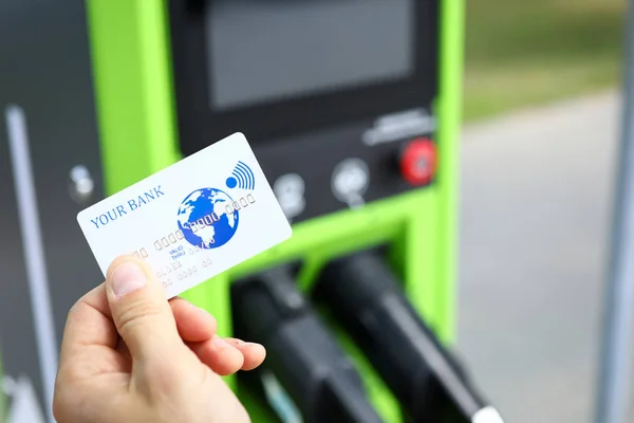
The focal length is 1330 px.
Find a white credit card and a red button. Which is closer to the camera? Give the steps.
White credit card: at (191, 216), depth ≈ 65.5 cm
Red button: at (418, 162), depth ≈ 106.9 cm
Depths: 65.5 < 106.9
Closer: white credit card
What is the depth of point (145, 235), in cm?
65.2
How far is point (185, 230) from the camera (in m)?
0.655
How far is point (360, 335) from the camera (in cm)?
106.6
